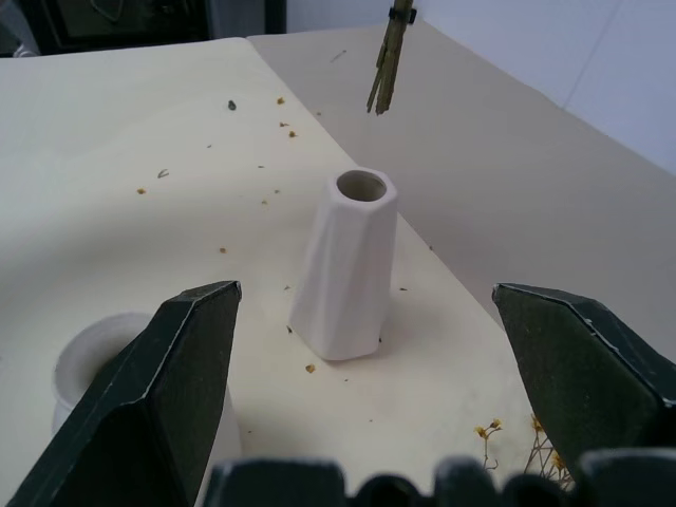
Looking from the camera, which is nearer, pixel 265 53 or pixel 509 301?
pixel 509 301

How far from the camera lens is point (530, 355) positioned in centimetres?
8.7

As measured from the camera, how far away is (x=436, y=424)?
1.013 ft

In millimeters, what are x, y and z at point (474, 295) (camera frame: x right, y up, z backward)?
(134, -40, -397)

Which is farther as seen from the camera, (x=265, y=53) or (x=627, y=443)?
(x=265, y=53)

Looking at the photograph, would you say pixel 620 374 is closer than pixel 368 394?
Yes

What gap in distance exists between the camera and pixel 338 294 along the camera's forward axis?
0.909ft

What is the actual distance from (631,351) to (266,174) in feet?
1.457

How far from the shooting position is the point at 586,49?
59.8cm

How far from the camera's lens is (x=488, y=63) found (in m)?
0.796

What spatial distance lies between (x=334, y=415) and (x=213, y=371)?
242 millimetres

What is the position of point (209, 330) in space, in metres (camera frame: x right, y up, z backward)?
(-0.024, -0.015, -0.081)

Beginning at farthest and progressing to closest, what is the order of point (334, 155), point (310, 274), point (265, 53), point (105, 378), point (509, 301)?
point (265, 53) > point (334, 155) > point (310, 274) > point (509, 301) > point (105, 378)

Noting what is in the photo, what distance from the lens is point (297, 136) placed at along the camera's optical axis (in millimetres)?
539

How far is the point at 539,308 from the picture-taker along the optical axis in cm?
8.4

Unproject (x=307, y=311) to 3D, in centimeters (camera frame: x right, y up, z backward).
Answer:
(-1.9, -4.2, -30.5)

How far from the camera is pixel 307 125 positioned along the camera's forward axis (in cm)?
56.0

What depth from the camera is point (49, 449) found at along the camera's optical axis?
55 mm

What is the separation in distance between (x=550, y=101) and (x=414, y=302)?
55.6cm

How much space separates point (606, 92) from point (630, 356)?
67.8 cm

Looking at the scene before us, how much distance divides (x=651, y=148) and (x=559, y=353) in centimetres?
63.8

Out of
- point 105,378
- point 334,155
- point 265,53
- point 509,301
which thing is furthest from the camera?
point 265,53

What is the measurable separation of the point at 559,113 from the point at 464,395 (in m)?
0.583
